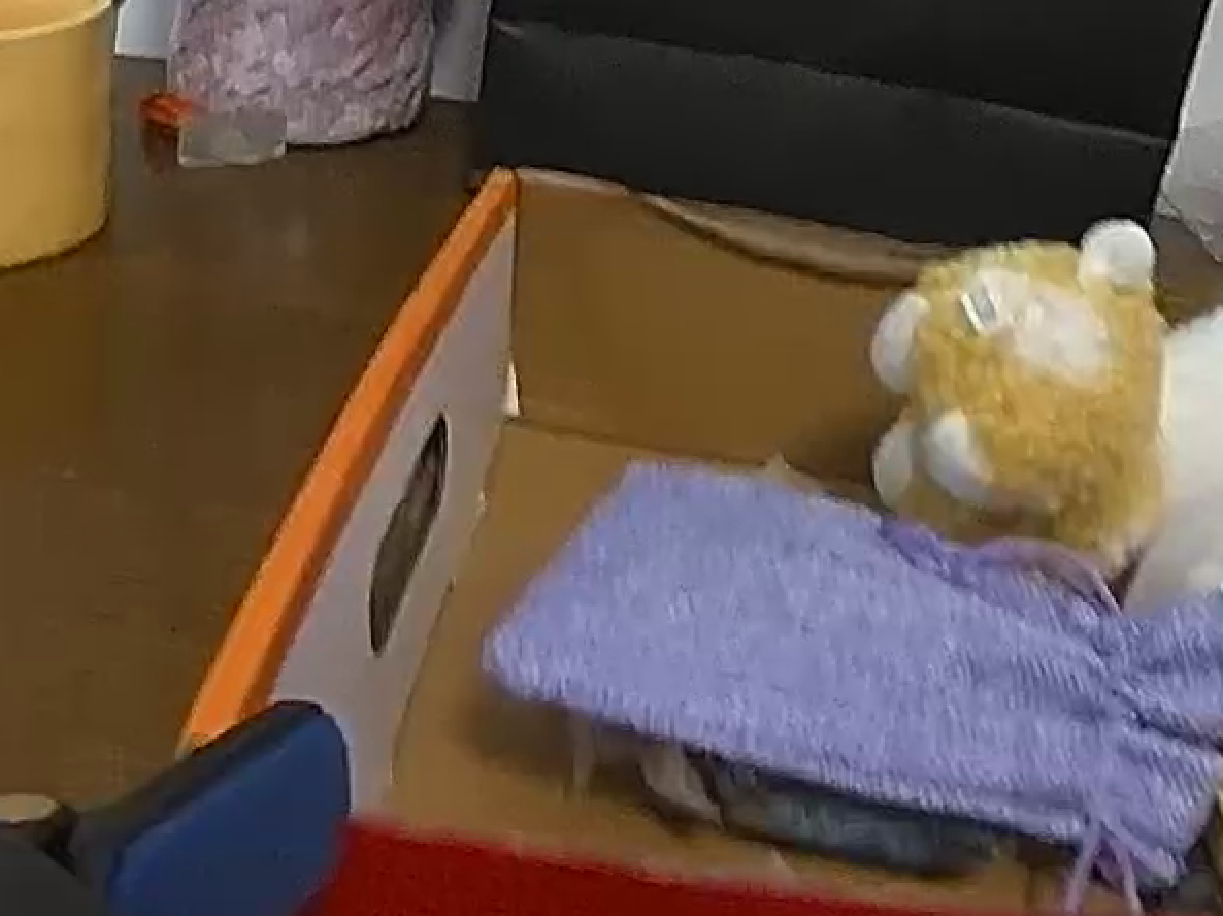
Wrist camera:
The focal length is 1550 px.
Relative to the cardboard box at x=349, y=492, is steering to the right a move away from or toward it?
away from

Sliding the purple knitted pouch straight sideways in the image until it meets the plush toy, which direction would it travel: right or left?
right

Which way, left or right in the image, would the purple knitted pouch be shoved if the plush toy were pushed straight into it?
left

